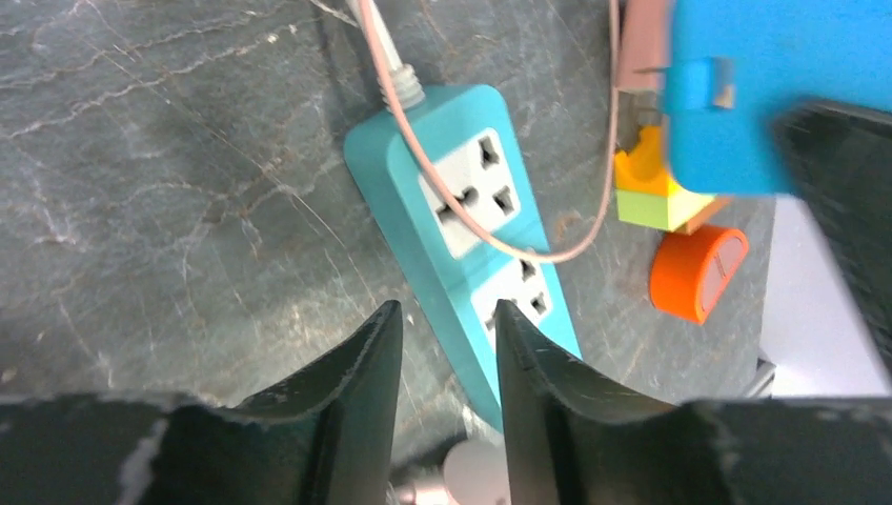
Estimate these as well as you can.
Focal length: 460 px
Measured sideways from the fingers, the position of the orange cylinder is 14.5 centimetres right.
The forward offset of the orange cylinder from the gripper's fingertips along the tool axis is 7.8 centimetres.
